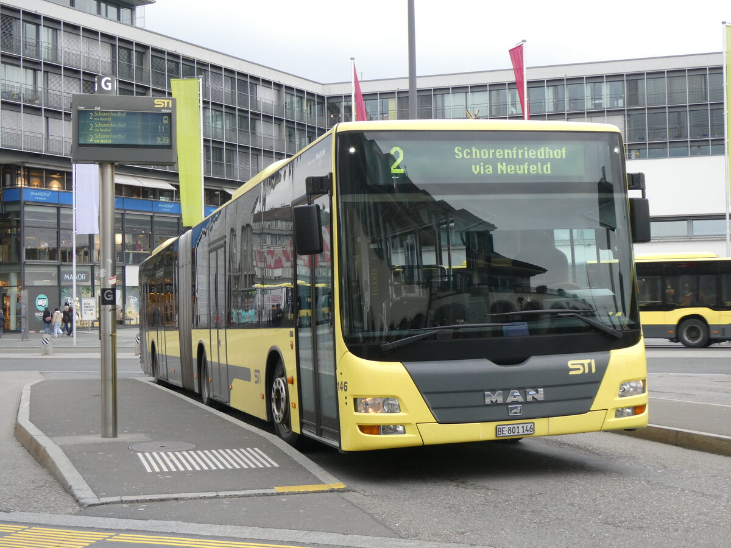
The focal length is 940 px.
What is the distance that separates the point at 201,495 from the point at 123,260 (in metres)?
49.3

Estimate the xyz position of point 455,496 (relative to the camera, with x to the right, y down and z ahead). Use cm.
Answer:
(70, 174, 730)

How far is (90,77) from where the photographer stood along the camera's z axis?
53.0 meters

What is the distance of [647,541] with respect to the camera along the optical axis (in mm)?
5770

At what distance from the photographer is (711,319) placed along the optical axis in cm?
2914

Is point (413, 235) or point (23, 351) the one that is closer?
point (413, 235)

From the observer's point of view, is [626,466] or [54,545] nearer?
[54,545]

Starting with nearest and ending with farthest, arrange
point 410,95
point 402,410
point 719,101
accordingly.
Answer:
point 402,410 → point 410,95 → point 719,101

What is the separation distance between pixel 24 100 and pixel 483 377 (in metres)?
47.0

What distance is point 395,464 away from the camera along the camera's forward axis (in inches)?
352

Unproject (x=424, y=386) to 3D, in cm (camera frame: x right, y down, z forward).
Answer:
(48, 93, 768)

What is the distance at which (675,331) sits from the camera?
2961 centimetres

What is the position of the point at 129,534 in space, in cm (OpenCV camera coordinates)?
(-154, 171, 612)

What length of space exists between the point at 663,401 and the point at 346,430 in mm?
6745

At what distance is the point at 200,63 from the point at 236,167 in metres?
7.01

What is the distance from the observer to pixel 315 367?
864 centimetres

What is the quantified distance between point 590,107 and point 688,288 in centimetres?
3742

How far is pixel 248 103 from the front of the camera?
205 ft

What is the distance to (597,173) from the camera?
8375 millimetres

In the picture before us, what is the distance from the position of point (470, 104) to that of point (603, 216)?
192ft

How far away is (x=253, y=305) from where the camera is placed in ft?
36.4

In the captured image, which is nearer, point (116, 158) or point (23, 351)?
point (116, 158)

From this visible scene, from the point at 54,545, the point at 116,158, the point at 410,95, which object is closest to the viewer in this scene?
the point at 54,545
